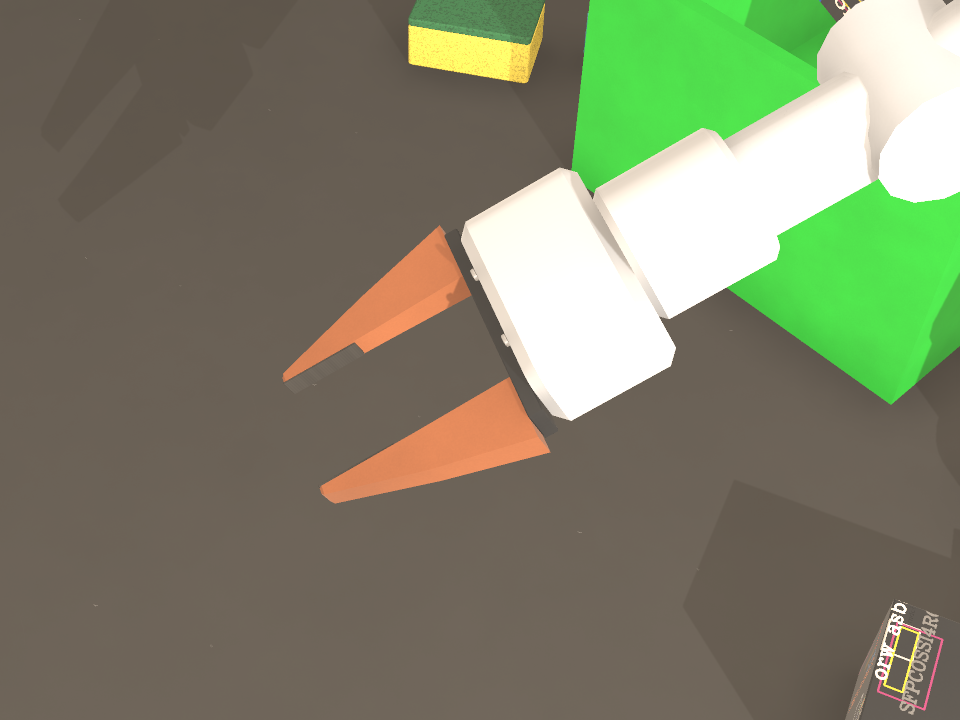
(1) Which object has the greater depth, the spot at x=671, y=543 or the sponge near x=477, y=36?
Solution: The sponge near x=477, y=36
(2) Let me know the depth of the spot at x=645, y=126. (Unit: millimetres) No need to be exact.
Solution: About 848 millimetres
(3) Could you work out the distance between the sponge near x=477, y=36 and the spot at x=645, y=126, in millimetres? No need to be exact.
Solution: About 180 millimetres
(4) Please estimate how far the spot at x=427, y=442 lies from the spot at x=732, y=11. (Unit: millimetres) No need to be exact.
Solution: About 523 millimetres
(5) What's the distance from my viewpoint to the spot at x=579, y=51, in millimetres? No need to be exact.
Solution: About 1021 millimetres
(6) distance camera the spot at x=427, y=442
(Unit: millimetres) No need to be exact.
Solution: About 519 millimetres
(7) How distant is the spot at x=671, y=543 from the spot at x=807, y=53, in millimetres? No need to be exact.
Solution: About 449 millimetres
